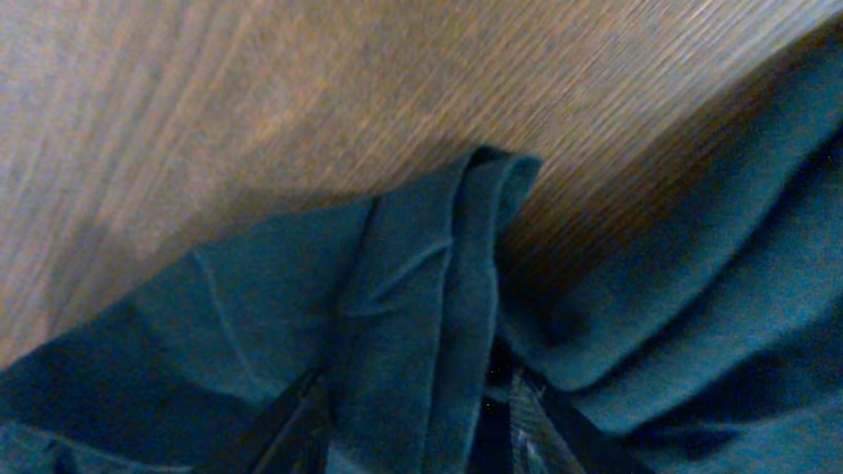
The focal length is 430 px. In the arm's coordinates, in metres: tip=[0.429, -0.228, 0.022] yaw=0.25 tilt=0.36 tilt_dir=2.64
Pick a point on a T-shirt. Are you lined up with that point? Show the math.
T-shirt: pixel (422, 303)
Going straight down, the gripper lands at: (418, 389)
Offset right in the image ≈ -0.001 m
Offset up in the image ≈ 0.018 m
Image right, in the arm's axes = (cos(yaw), sin(yaw)) = (cos(0.25), sin(0.25)) = (0.969, 0.247)
Image up, in the arm's axes = (-sin(yaw), cos(yaw)) = (-0.247, 0.969)
Move = offset right × image right + offset up × image up = -0.001 × (0.969, 0.247) + 0.018 × (-0.247, 0.969) = (-0.005, 0.017) m
New position = tip + move = (0.429, -0.228) + (-0.005, 0.017) = (0.424, -0.211) m
Distance to move = √((-0.005)² + 0.017²) = 0.018 m
Lined up (within 0.02 m)? 0.018 < 0.02, so yes
